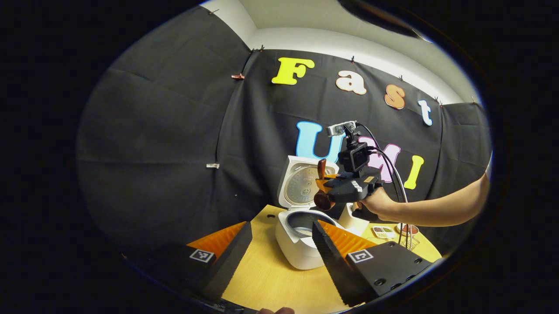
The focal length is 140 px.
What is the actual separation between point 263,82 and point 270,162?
2.198 feet

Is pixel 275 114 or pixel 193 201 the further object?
pixel 275 114

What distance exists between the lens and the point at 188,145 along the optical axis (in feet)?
2.098

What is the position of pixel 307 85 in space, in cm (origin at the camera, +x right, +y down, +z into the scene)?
(19.6, -58.8, 83.8)

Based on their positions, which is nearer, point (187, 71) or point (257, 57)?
point (187, 71)

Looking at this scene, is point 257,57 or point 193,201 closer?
point 193,201

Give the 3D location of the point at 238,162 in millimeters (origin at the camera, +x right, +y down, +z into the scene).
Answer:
(-282, 26, 931)

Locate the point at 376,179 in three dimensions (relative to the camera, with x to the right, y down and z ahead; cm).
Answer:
(24.3, 5.9, 28.4)

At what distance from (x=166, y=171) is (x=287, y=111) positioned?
824 millimetres

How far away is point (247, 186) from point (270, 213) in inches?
11.34

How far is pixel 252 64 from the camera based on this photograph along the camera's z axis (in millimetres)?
877

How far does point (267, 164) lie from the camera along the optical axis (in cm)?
90.9

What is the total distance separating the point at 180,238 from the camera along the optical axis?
579mm

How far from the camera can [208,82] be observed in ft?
2.081

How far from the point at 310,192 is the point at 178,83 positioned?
0.861 metres

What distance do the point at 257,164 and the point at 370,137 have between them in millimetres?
802

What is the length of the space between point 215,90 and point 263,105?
34.7 centimetres

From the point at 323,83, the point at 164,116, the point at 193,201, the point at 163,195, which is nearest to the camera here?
the point at 164,116

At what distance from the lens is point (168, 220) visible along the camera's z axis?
20.60 inches

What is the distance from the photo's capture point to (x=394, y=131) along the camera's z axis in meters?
0.755

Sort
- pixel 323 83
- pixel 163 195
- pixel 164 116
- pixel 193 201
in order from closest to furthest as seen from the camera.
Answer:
pixel 164 116, pixel 163 195, pixel 193 201, pixel 323 83

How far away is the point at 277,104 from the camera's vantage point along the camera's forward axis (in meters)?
0.881

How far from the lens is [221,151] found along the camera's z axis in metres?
0.897
